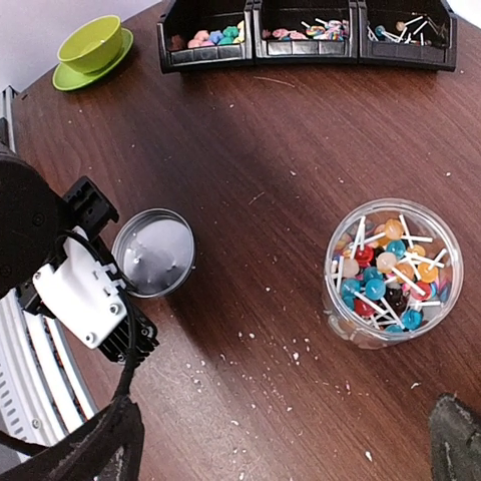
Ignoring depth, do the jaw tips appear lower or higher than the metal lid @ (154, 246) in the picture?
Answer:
In the picture, the jaw tips appear lower than the metal lid @ (154, 246).
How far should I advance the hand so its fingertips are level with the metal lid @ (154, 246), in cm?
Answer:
About 22.3 centimeters, forward only.
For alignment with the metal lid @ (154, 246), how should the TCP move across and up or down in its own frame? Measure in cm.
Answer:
You'd move 12.3 centimeters left and 4.6 centimeters down.
